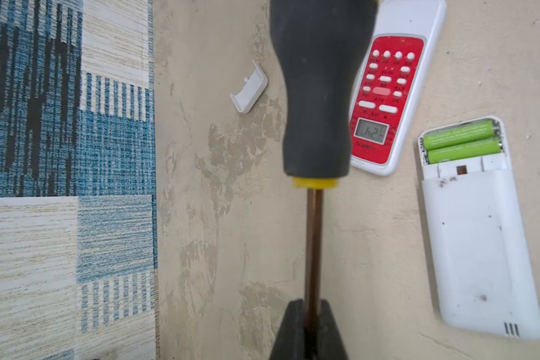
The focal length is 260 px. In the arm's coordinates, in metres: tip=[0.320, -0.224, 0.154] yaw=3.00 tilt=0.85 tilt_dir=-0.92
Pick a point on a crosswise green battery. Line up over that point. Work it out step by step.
Crosswise green battery: pixel (479, 131)
Going straight down, the gripper lands at: (417, 249)
Error right in the image ≈ 0.046 m
Error up in the image ≈ 0.080 m
Image right, in the arm's axes = (cos(yaw), sin(yaw)) = (cos(3.00), sin(3.00)) = (-0.990, 0.141)
Image up, in the arm's axes = (-sin(yaw), cos(yaw)) = (-0.141, -0.990)
Move = error right · image right + error up · image up = 0.046 · (-0.990, 0.141) + 0.080 · (-0.141, -0.990) = (-0.057, -0.073) m
Target = tip + move = (0.320, -0.224) + (-0.057, -0.073) = (0.263, -0.297) m
Distance to move = √((-0.057)² + (-0.073)²) = 0.093 m
Lined up before moving (within 0.02 m)? 0.093 ≥ 0.02, so no
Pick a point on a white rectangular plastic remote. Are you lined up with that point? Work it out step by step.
White rectangular plastic remote: pixel (387, 91)
Going straight down, the gripper lands at: (417, 249)
Error right in the image ≈ -0.013 m
Error up in the image ≈ 0.117 m
Image right, in the arm's axes = (cos(yaw), sin(yaw)) = (cos(3.00), sin(3.00)) = (-0.990, 0.141)
Image up, in the arm's axes = (-sin(yaw), cos(yaw)) = (-0.141, -0.990)
Move = error right · image right + error up · image up = -0.013 · (-0.990, 0.141) + 0.117 · (-0.141, -0.990) = (-0.004, -0.118) m
Target = tip + move = (0.320, -0.224) + (-0.004, -0.118) = (0.316, -0.342) m
Distance to move = √((-0.004)² + (-0.118)²) = 0.118 m
Lined up (within 0.02 m)? 0.118 ≥ 0.02, so no
